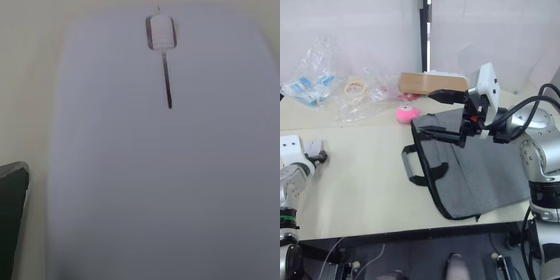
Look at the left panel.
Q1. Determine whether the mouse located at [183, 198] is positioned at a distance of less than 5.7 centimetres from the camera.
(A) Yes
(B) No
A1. (B)

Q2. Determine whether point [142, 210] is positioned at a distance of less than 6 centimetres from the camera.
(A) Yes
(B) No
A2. (B)

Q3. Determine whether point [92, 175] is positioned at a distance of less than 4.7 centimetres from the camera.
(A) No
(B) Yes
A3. (A)

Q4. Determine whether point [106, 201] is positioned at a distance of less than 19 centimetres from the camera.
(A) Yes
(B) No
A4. (A)

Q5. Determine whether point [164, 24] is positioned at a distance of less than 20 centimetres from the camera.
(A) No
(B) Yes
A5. (B)

